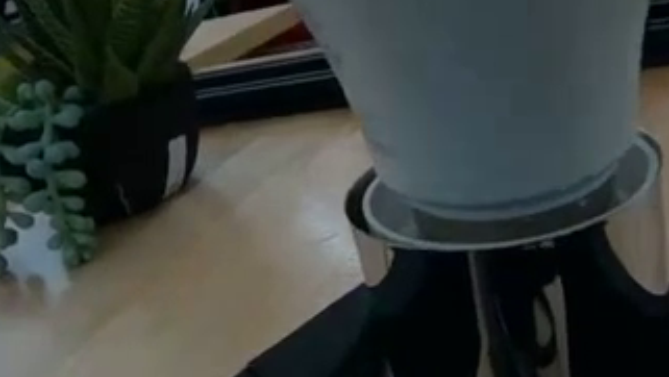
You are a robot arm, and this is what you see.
For this image, determine the depth of the bulb at x=461, y=5.
2.4 inches
How far from the camera would you say the point at x=597, y=146 is?
2.8 inches
In this picture, how far from the camera is the shiny socket at x=522, y=336?
3.0 inches
Under 4 inches from the camera, the point at x=378, y=36? Yes or no?
yes
Checking: how far is the point at x=411, y=238 from my camera right now?
3.1 inches
What's the length of the vector from the point at x=128, y=11 to the shiny socket at x=522, y=336?
10.7 inches
The point at x=88, y=126 and the point at x=419, y=21: which one is nearer to the camera?
the point at x=419, y=21
Between the bulb at x=461, y=5 and the point at x=88, y=126, what's the distance?
10.8 inches
